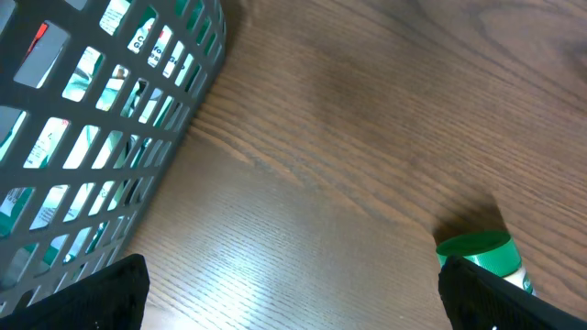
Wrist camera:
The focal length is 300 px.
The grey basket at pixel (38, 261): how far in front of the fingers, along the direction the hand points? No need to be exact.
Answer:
6cm
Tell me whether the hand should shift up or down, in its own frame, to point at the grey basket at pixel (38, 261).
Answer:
down
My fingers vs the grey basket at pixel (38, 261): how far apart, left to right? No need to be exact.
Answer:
left 15cm
